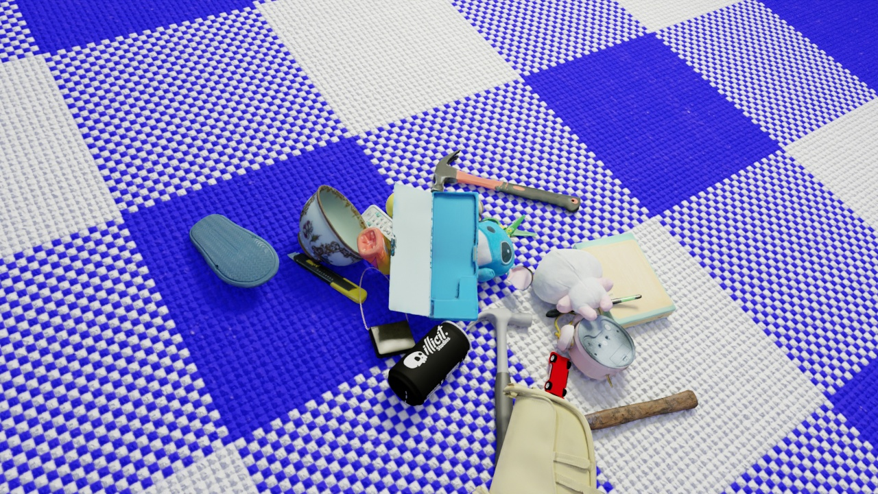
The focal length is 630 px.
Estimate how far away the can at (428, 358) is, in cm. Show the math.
Edge pixels: (462, 329), (396, 396)
Actual span parallel to the image plane ≈ 16.2 cm
Apparent span = √((462 - 396)² + (396 - 329)²) = 94 px
Depth = focal length × actual span / apparent span = 630 × 16.2 / 94 = 108.6 cm
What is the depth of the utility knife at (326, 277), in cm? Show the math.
Edge pixels: (289, 253), (365, 299)
Actual span parallel to the image plane ≈ 16.9 cm
Apparent span = √((365 - 289)² + (299 - 253)²) = 89 px
Depth = focal length × actual span / apparent span = 630 × 16.9 / 89 = 119.6 cm
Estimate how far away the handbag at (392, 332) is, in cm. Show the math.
Edge pixels: (365, 269), (401, 354)
Actual span parallel to the image plane ≈ 17.0 cm
Apparent span = √((401 - 365)² + (354 - 269)²) = 92 px
Depth = focal length × actual span / apparent span = 630 × 17.0 / 92 = 116.4 cm
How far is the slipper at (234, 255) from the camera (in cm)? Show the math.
Edge pixels: (191, 227), (273, 276)
Actual span parallel to the image plane ≈ 17.6 cm
Apparent span = √((273 - 191)² + (276 - 227)²) = 96 px
Depth = focal length × actual span / apparent span = 630 × 17.6 / 96 = 115.5 cm
